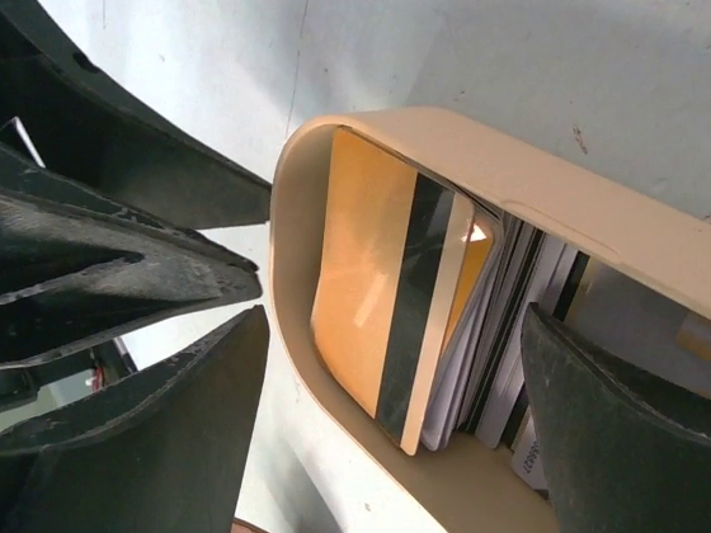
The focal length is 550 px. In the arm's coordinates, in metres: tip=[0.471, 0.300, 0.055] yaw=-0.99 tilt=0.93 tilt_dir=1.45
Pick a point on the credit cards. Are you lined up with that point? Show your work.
Credit cards: at (491, 320)
Spot straight below the gripper: (401, 315)
Offset right in the picture ~ 0.020 m
Offset up in the picture ~ 0.001 m
Picture right, in the arm's axes = (cos(yaw), sin(yaw)) = (cos(-0.99), sin(-0.99)) = (0.549, -0.836)
Picture up, in the arm's axes = (-sin(yaw), cos(yaw)) = (0.836, 0.549)
Move = offset right * picture right + offset up * picture up = 0.020 * (0.549, -0.836) + 0.001 * (0.836, 0.549) = (0.012, -0.016) m
Goal = tip + move = (0.471, 0.300) + (0.012, -0.016) = (0.483, 0.284) m
Distance to move = sqrt(0.012**2 + (-0.016)**2) = 0.02000 m
Lined up (within 0.02 m)? 0.02000 >= 0.02, so no
